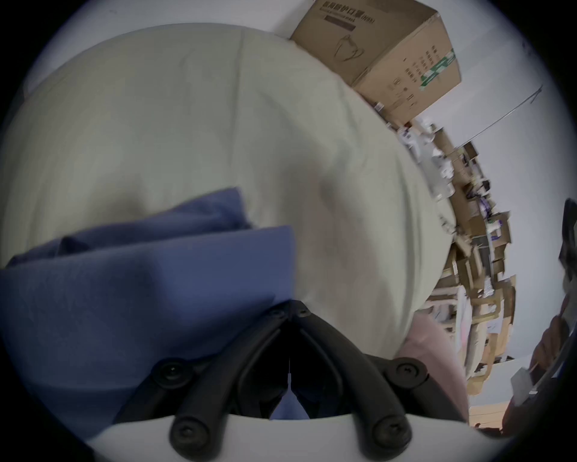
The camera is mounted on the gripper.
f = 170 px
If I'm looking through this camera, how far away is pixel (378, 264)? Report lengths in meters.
about 0.17 meters
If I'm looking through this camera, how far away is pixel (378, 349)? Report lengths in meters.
about 0.15 meters
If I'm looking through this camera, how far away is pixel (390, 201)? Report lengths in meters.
about 0.22 meters
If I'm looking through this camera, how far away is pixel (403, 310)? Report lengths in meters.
about 0.18 meters
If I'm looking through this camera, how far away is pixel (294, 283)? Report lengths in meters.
about 0.11 meters
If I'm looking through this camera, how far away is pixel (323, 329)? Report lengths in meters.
about 0.07 meters
